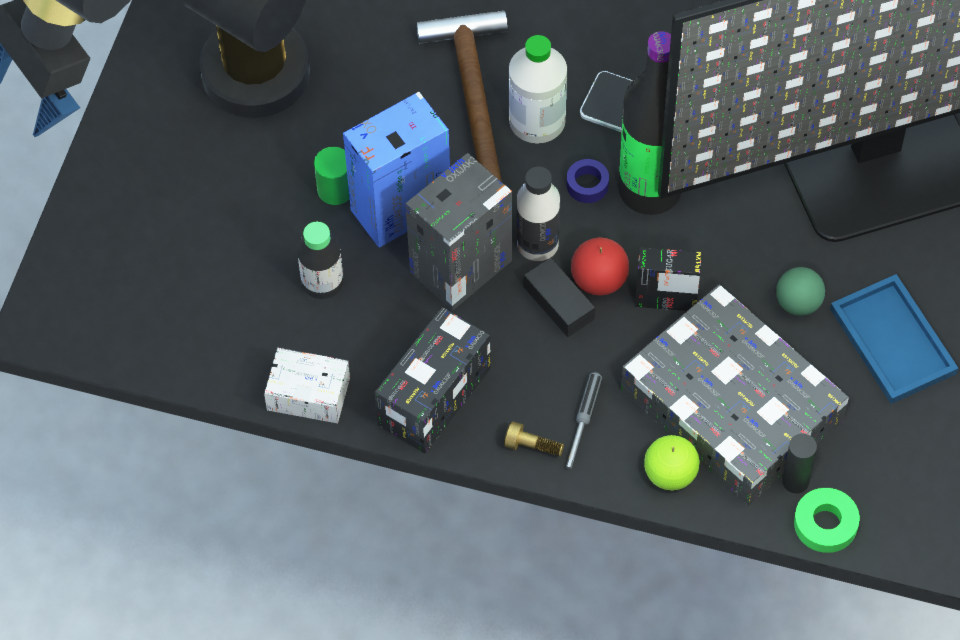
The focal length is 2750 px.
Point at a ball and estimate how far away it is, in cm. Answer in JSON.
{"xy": [800, 291], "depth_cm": 316.7}
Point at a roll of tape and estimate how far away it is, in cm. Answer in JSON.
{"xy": [587, 192], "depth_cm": 327.6}
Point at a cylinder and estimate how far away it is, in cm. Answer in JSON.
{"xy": [332, 175], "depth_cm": 324.3}
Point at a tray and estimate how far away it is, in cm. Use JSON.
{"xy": [893, 338], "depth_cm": 319.2}
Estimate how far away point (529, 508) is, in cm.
389.1
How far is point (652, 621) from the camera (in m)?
3.804
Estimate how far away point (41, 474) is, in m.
3.927
